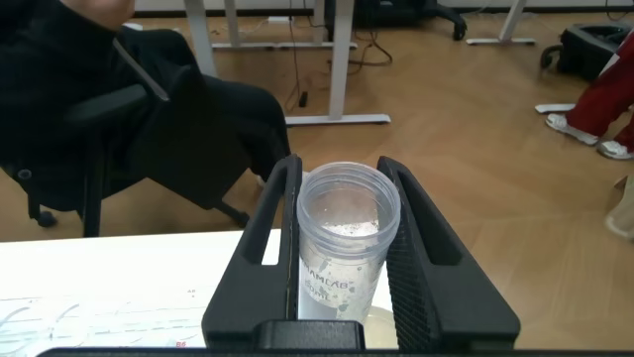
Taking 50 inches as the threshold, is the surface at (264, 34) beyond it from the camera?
Yes
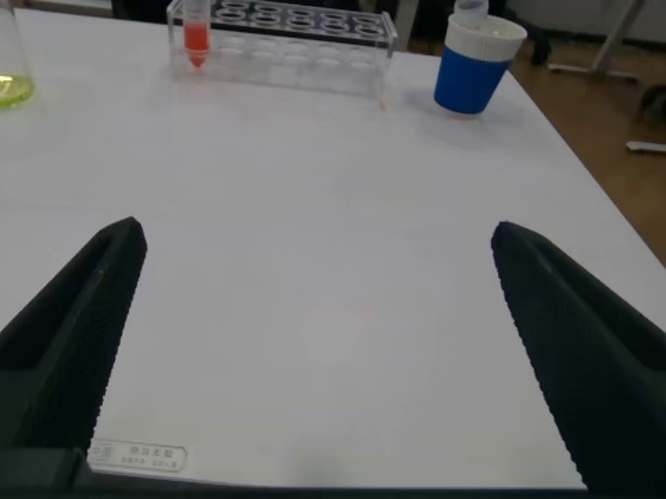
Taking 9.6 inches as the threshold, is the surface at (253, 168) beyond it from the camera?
Yes
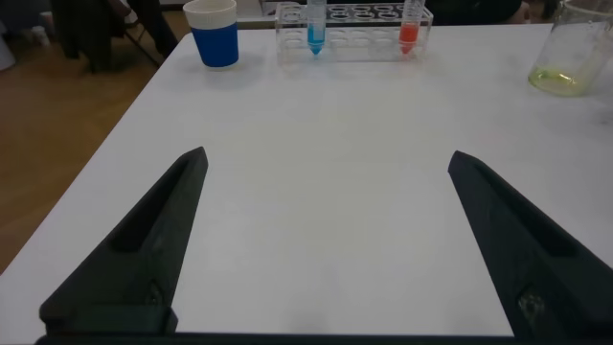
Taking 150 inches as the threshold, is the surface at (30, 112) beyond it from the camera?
No
